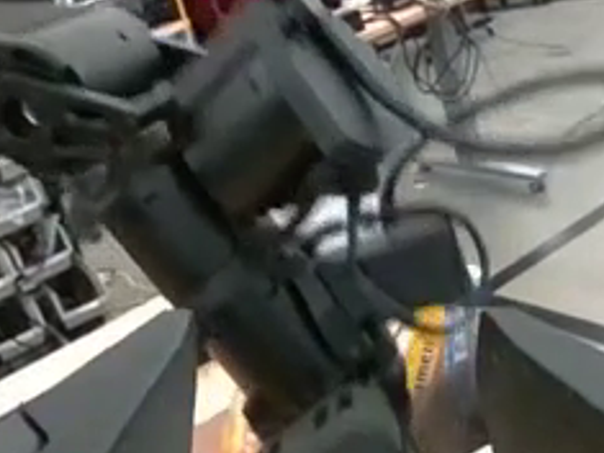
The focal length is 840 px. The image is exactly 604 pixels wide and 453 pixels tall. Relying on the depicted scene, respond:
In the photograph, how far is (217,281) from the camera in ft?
1.073

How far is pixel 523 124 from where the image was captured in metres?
3.603

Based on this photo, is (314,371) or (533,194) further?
(533,194)

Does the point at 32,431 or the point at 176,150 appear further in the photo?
the point at 176,150

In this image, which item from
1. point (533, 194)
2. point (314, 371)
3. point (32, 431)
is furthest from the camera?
point (533, 194)

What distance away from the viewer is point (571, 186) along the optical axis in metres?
2.958

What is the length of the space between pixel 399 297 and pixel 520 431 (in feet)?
0.818

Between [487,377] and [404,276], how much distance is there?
0.236 m

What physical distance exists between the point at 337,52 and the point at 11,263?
6.742ft

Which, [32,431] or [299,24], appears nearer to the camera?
[32,431]

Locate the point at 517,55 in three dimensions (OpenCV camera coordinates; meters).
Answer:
(1.198, -0.958, 4.691)

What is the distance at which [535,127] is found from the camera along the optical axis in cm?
352.3

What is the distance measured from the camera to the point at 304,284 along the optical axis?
1.101 feet

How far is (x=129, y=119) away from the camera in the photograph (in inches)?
12.04

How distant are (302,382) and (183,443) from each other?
23.9 centimetres

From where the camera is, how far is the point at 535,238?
8.832 feet

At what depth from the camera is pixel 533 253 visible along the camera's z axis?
260.4cm

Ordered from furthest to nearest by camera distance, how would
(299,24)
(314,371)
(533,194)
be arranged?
1. (533,194)
2. (314,371)
3. (299,24)

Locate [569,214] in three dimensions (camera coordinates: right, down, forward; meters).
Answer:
(0.868, -0.040, 2.769)

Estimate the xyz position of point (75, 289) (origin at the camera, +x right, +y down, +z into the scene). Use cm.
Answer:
(-63.9, 17.7, 231.1)

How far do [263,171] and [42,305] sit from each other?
2.075 meters

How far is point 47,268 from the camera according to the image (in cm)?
224.3
